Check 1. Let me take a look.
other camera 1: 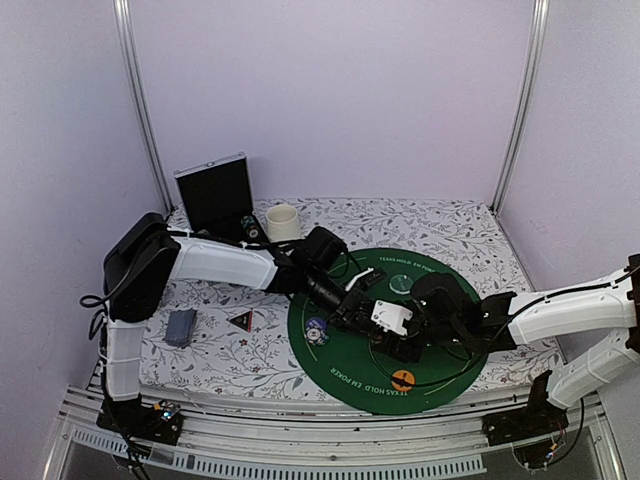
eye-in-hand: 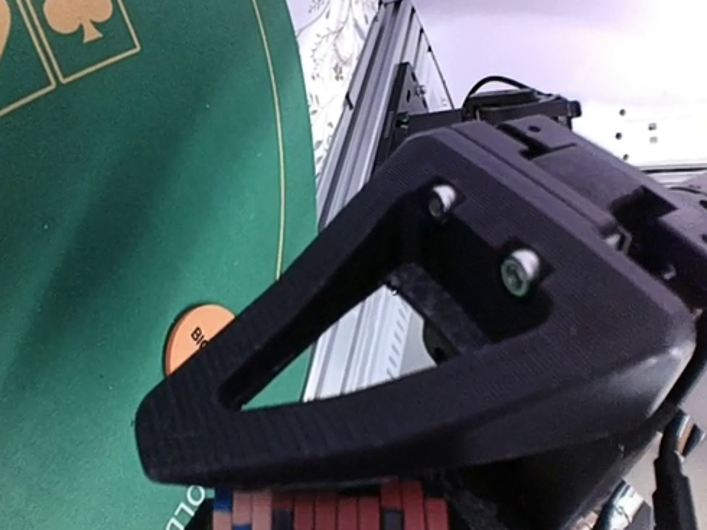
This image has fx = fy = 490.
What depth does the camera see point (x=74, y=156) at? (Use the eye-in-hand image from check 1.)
14.7 centimetres
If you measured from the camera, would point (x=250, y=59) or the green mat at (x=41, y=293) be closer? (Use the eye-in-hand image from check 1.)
the green mat at (x=41, y=293)
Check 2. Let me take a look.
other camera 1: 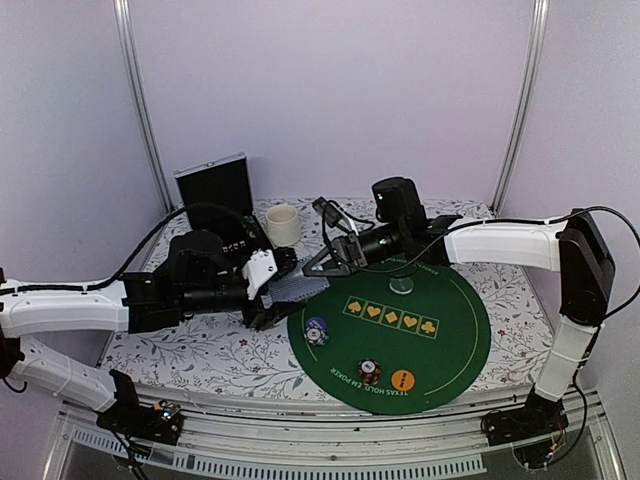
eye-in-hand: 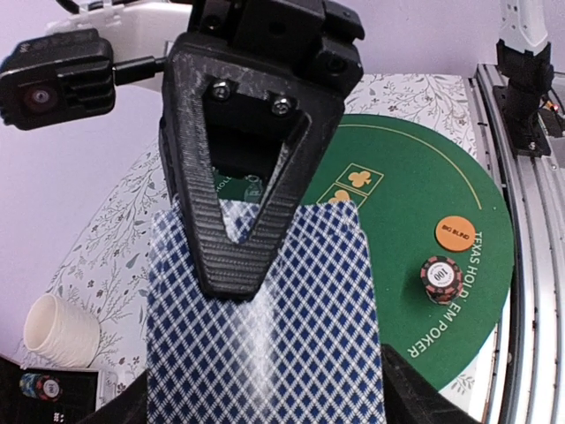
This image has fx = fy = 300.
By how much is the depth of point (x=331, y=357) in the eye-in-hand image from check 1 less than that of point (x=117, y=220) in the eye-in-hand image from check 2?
23.3 centimetres
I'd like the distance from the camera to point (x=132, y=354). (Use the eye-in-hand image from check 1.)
16.6 centimetres
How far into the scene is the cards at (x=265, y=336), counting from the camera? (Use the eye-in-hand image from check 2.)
7.7 centimetres
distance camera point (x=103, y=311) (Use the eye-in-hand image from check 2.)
39.5 centimetres
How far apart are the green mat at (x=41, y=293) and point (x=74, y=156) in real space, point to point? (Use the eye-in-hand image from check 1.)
4.8 centimetres
